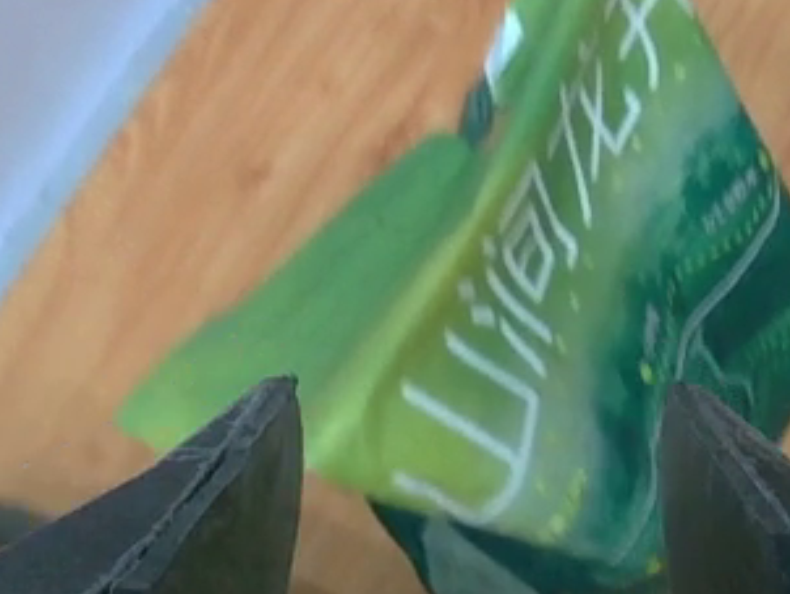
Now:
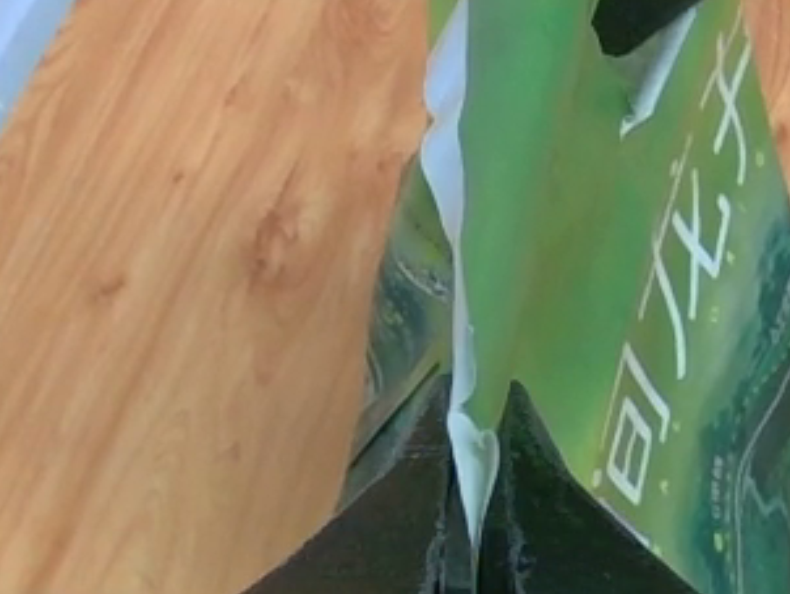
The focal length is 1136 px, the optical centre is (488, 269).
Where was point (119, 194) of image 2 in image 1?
[275, 96]
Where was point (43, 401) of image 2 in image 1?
[192, 261]
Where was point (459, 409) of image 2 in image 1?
moved
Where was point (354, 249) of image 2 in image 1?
hidden
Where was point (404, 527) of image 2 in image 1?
on the gripper
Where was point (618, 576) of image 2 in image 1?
on the gripper
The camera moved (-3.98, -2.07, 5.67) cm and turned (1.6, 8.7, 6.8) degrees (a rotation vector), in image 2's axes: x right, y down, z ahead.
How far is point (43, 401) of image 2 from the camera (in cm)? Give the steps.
Same point in image 1: (192, 261)
Lens distortion: small
Without the rotation = (192, 261) rotated by (-1.6, -8.7, -6.8) degrees = (2, 341)
Shift in y = 341 - 401 = -60 px
Pixels from centre = 341 - 269 = 72 px
Depth = (focal length * move down - pixels from centre * move ahead) / shift = (1136 * (-2.07) - 72 * 5.67) / (-60) = (-2351.52 - 408.24) / (-60) = -2759.76 / (-60) = 46.0 cm
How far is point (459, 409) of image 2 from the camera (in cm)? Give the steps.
Same point in image 1: it moved, so can't triangulate
Depth by eye ~ 11.5 cm
